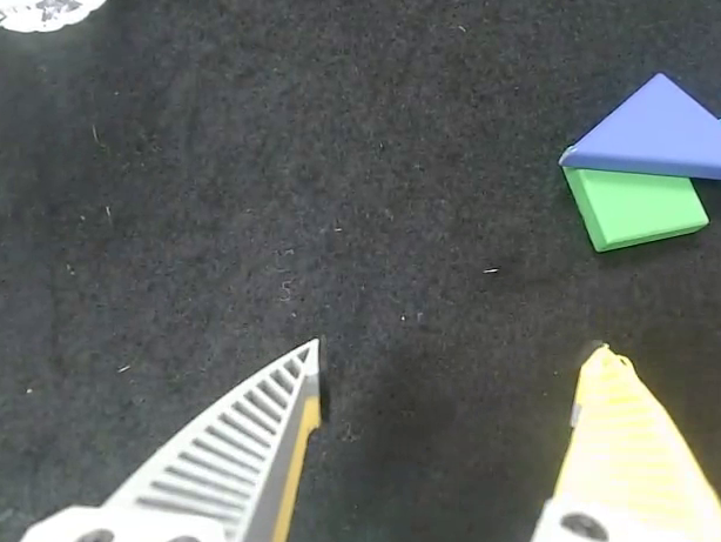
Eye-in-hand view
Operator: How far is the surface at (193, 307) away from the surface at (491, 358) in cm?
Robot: 9.2 cm.
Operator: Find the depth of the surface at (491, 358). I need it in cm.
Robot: 16.1 cm.
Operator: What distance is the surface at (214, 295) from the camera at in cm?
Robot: 16.4 cm.
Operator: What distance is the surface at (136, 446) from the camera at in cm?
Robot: 15.1 cm.
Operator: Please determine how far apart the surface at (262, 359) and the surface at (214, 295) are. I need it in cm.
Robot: 2.5 cm.
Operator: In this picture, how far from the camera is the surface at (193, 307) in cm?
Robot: 16.3 cm.
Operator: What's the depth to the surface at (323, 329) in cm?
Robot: 16.1 cm.
